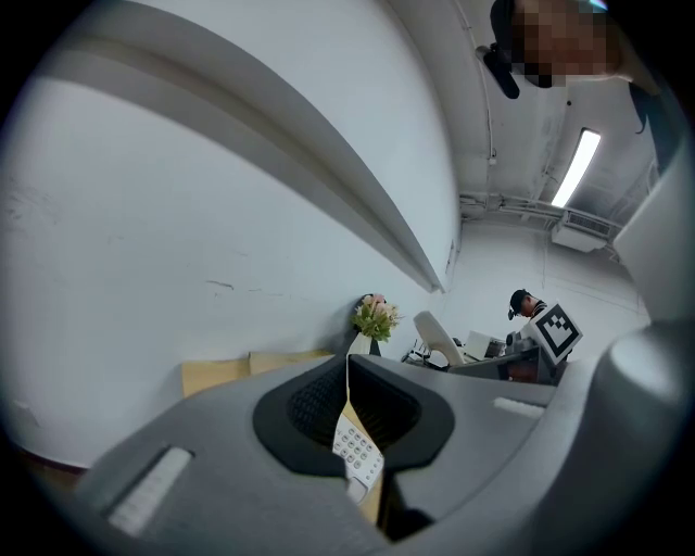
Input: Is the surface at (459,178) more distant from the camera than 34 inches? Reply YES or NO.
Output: YES
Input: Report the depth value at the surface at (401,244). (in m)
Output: The surface at (401,244) sits about 1.218 metres away.
